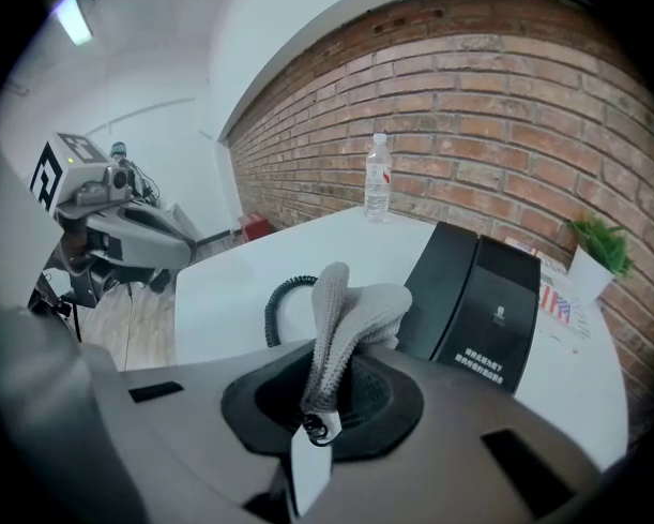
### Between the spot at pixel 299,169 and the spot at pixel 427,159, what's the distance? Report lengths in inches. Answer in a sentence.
Going straight from the spot at pixel 299,169 to the spot at pixel 427,159 covers 26.5 inches.

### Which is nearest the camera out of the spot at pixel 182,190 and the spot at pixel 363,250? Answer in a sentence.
Looking at the spot at pixel 182,190 and the spot at pixel 363,250, what sits nearer the lens is the spot at pixel 363,250.

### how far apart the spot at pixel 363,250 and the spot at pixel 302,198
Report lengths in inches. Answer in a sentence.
The actual distance between the spot at pixel 363,250 and the spot at pixel 302,198 is close to 27.5 inches.

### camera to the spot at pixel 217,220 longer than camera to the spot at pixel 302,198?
Yes.

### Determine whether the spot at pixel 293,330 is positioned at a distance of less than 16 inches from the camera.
Yes.

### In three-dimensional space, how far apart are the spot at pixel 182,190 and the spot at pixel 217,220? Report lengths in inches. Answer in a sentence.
The spot at pixel 182,190 and the spot at pixel 217,220 are 27.6 inches apart.

